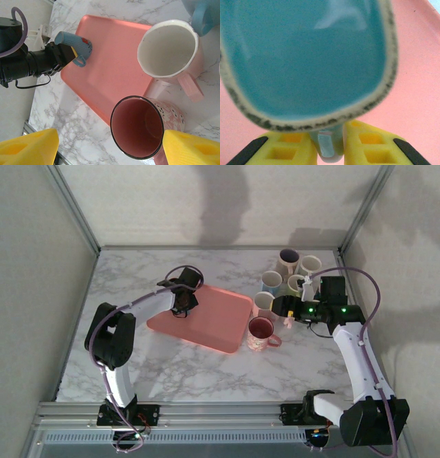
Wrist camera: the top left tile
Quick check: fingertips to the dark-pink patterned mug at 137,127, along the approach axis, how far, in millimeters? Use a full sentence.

Ignoring sideways offset, the dark-pink patterned mug at 137,127 is ahead of the fingertips along the tool axis by 139 millimeters.

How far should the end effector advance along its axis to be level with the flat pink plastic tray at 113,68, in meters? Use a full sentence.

The approach-axis offset between the TCP and the flat pink plastic tray at 113,68 is 0.300 meters.

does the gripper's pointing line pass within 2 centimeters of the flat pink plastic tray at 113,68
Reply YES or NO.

NO

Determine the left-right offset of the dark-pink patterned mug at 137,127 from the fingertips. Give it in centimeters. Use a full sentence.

To line the gripper up with the dark-pink patterned mug at 137,127, it needs to move 5.3 centimeters to the right.

